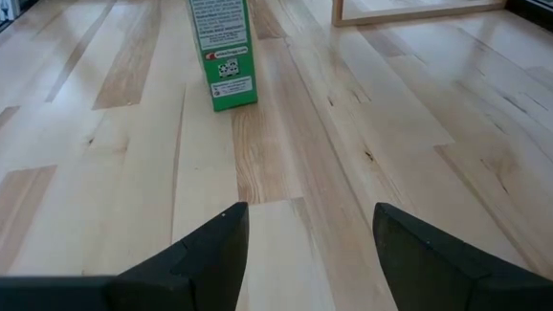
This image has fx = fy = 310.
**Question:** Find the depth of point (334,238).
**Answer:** 18.8 cm

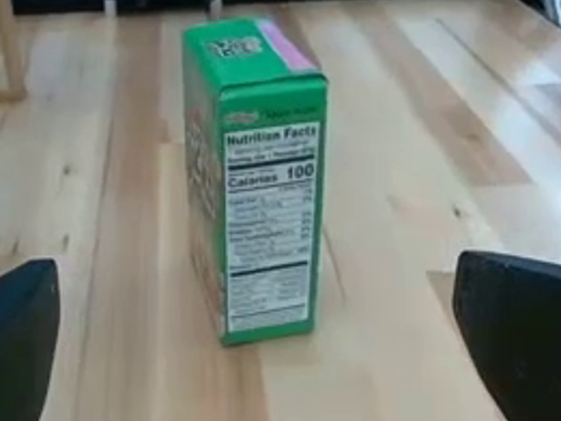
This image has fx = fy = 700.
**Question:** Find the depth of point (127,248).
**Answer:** 39.4 cm

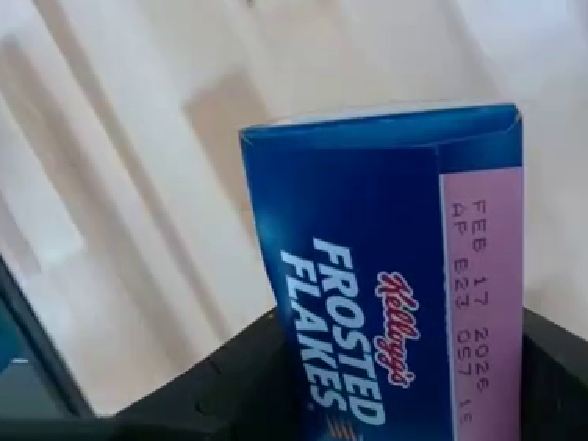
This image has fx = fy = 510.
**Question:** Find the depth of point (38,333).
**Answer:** 29.3 cm

